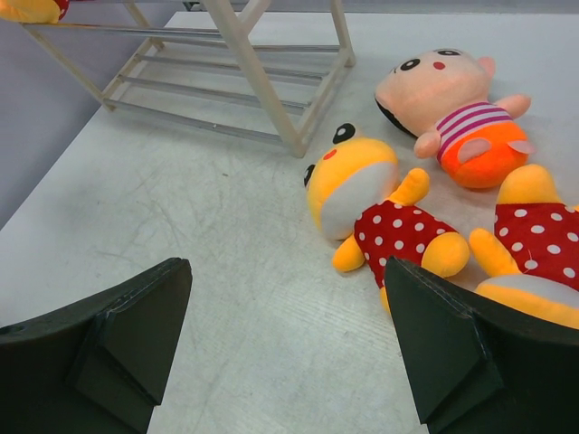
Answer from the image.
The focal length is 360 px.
Query: Relative to the gripper in the camera image, which side does the yellow-orange stuffed toy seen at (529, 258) occupy, left or right?
Result: Right
Query: If the gripper slid straight sideways into the yellow-orange stuffed toy, which side of the yellow-orange stuffed toy, as the camera sees it, would take the hit, left or right?
Result: Left
